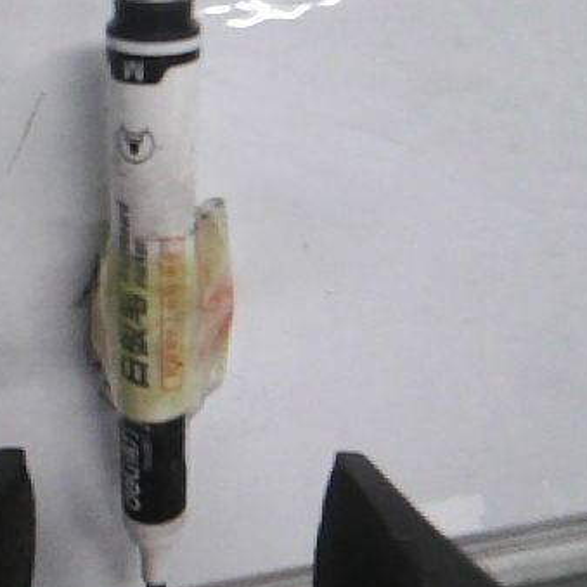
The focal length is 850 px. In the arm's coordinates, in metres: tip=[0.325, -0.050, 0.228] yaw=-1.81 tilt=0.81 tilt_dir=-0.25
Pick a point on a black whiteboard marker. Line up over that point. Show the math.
Black whiteboard marker: at (151, 321)
Spot straight below the gripper: (164, 580)
Gap right in the image ≈ -0.005 m
Gap up in the image ≈ 0.040 m
Image right, in the arm's axes = (cos(yaw), sin(yaw)) = (cos(-1.81), sin(-1.81)) = (-0.237, -0.972)
Image up, in the arm's axes = (-sin(yaw), cos(yaw)) = (0.972, -0.237)
Move = gap right × image right + gap up × image up = -0.005 × (-0.237, -0.972) + 0.040 × (0.972, -0.237) = (0.040, -0.005) m
New position = tip + move = (0.325, -0.050) + (0.040, -0.005) = (0.365, -0.055) m
Length of the move = √(0.040² + (-0.005)²) = 0.040 m
Lined up to begin with (within 0.02 m)? 0.040 ≥ 0.02, so no
